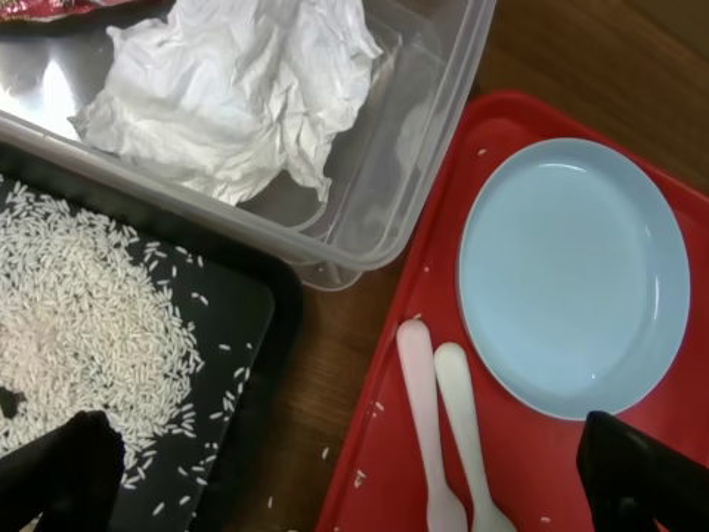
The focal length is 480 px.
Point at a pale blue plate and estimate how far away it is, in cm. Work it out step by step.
Position in the image: (575, 288)
Edge pixels: (573, 139), (573, 418)
Size in pixels = 418 - 139 = 279 px
Physical size ≈ 18.6 cm
Depth = focal length · physical size / size in pixels = 480 · 18.6 / 279 = 32.0 cm
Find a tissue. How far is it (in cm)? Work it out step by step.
Position in the image: (229, 98)
Edge pixels: (93, 101), (364, 101)
Size in pixels = 364 - 93 = 271 px
Physical size ≈ 14.3 cm
Depth = focal length · physical size / size in pixels = 480 · 14.3 / 271 = 25.3 cm
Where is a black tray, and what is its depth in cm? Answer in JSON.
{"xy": [253, 315], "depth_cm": 27.3}
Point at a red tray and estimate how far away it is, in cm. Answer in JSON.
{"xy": [696, 411], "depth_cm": 35.6}
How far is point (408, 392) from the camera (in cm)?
29.2
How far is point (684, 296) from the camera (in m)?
0.336
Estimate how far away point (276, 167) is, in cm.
25.2
